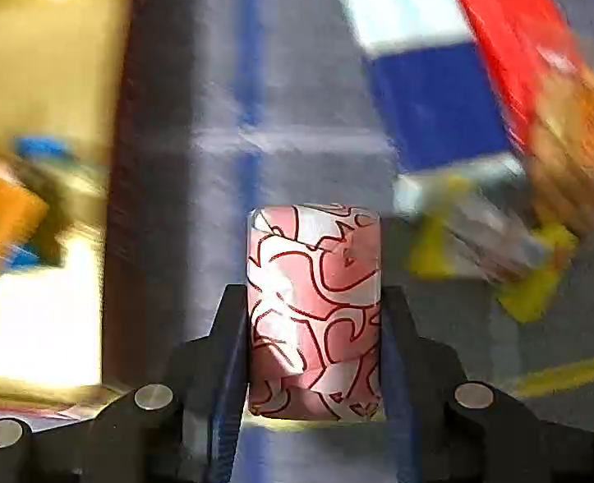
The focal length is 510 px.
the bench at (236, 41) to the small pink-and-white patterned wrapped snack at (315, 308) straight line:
15.3 centimeters
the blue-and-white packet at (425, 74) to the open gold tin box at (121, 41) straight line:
12.4 centimeters
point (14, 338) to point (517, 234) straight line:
20.4 centimeters
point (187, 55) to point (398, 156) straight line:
10.4 centimeters
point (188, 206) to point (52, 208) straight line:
6.2 centimeters
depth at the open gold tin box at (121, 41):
16.3 centimeters
